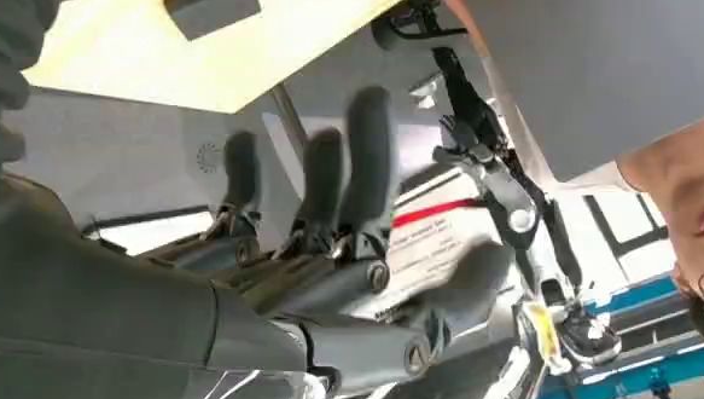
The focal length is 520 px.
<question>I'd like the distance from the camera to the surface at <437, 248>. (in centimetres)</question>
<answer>571 cm</answer>
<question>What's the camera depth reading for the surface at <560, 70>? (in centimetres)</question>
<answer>35 cm</answer>
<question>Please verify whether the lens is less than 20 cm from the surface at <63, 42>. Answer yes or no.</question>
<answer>No</answer>
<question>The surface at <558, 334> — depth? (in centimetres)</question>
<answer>195 cm</answer>
